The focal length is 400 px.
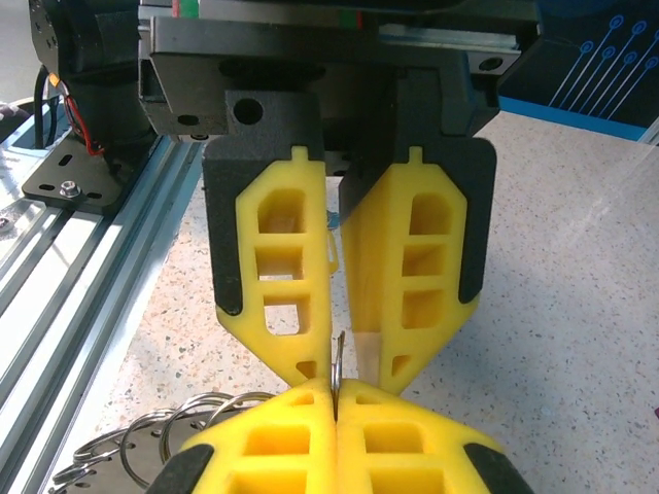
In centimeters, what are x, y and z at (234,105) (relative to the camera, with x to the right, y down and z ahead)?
(-2.1, -3.1, 8.6)

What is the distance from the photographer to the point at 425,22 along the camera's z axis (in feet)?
0.305

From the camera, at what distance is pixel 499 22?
9.7cm

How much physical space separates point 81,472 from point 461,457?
0.642 ft

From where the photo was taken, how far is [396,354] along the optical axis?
99 millimetres

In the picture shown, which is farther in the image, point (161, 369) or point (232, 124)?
point (161, 369)

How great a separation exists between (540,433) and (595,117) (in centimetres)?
62.7

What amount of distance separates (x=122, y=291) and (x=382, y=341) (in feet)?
0.770

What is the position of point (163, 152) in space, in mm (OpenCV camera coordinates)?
(-158, -93, 378)

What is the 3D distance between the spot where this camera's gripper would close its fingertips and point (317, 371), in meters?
0.008

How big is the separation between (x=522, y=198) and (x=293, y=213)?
1.380 feet

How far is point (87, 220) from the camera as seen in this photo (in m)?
0.305

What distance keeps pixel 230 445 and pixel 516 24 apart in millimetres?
112

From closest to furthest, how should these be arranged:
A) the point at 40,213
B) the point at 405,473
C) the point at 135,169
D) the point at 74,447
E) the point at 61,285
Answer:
1. the point at 405,473
2. the point at 74,447
3. the point at 61,285
4. the point at 40,213
5. the point at 135,169

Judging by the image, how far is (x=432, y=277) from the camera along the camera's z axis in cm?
9.8

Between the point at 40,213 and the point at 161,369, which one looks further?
the point at 40,213

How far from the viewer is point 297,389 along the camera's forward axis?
84mm

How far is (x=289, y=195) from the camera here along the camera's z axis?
0.091 metres

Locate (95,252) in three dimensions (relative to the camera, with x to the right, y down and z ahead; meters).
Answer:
(-0.170, 0.001, 0.289)

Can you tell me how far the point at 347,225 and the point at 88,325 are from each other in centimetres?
20.5

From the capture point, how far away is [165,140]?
391 millimetres

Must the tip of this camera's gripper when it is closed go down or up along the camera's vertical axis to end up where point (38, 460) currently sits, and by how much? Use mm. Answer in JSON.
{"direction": "down", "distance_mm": 71}

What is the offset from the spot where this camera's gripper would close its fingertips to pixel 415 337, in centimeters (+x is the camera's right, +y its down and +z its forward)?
(1.9, -1.3, 0.6)

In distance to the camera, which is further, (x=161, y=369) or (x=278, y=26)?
(x=161, y=369)

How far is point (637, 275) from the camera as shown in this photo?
39.8 cm

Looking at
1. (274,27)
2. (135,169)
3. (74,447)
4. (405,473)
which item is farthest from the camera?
(135,169)

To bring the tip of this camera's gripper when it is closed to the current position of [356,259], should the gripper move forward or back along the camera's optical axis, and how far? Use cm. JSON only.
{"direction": "forward", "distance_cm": 2.9}
